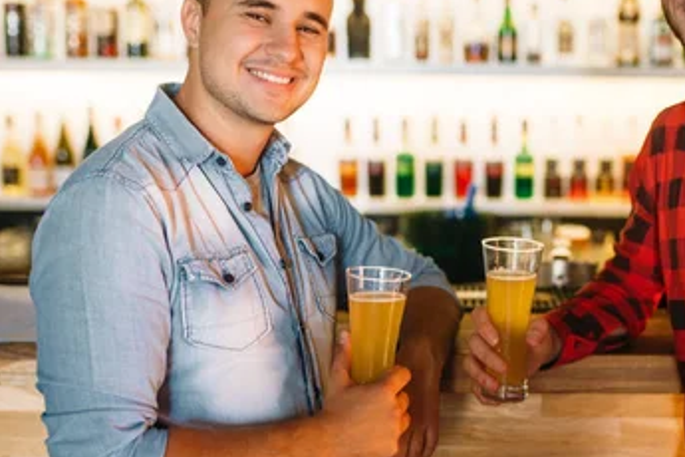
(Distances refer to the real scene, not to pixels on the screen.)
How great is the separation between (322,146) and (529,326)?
2.44 metres

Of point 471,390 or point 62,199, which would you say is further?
point 471,390

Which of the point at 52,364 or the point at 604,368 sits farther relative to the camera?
the point at 604,368

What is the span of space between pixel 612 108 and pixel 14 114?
239 cm

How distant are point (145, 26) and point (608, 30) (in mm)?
1782

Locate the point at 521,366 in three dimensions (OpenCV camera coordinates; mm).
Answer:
(276, 214, 1467)

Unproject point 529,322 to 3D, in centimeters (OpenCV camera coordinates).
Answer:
(29, 15, 150)

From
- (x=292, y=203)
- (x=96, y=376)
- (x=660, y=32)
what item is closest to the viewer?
(x=96, y=376)

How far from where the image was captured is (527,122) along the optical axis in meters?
3.83

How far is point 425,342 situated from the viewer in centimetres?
149

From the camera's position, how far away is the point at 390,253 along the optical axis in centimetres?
166

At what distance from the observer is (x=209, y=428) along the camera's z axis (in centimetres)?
120

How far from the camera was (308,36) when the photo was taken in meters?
1.34

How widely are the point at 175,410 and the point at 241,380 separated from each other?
0.09m

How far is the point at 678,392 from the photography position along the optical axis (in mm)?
1789

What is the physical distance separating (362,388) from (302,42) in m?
0.48

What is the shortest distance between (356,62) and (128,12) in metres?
0.94

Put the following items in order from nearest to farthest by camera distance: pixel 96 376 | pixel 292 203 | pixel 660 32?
pixel 96 376 → pixel 292 203 → pixel 660 32

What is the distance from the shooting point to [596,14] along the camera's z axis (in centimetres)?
374

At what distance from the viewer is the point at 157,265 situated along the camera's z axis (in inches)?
45.4

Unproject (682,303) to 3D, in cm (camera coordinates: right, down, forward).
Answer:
(52, 11, 143)

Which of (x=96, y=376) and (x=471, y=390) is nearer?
(x=96, y=376)

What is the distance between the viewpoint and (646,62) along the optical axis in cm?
356
